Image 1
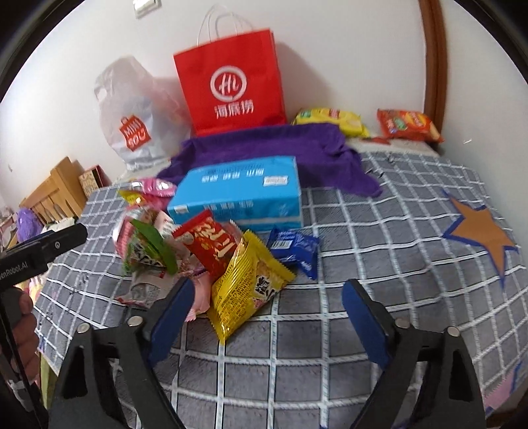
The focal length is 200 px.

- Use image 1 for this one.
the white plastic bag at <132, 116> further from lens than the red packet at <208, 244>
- Yes
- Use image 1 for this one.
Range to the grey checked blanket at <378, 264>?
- About 18.7 cm
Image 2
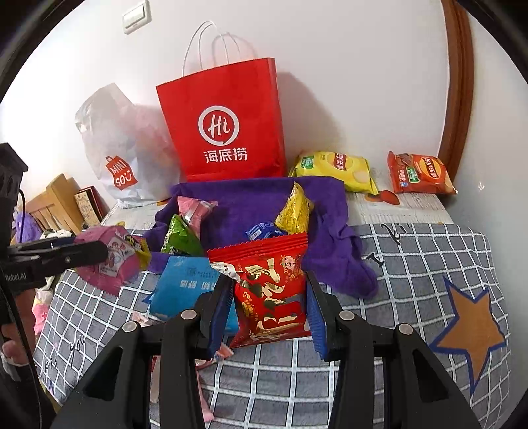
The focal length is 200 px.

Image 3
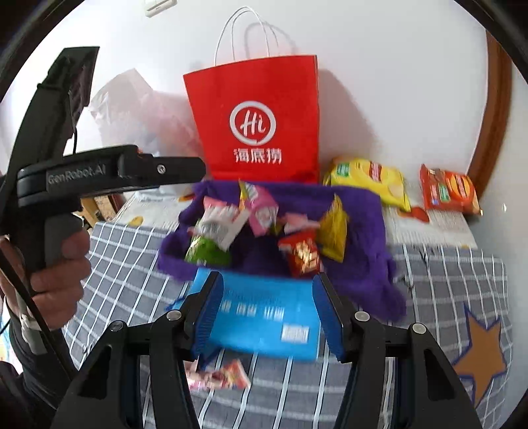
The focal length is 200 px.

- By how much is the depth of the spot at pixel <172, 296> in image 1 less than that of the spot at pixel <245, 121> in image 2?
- 25.0 cm
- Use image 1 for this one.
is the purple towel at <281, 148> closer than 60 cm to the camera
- Yes
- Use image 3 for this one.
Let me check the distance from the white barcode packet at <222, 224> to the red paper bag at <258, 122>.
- About 18.7 cm
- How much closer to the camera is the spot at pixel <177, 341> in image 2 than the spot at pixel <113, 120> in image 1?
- 30.6 cm
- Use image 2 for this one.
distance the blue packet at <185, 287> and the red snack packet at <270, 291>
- About 15.2 cm
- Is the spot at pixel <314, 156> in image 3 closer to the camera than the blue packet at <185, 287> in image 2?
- No
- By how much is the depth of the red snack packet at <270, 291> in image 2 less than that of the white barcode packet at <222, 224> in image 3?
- 16.7 cm
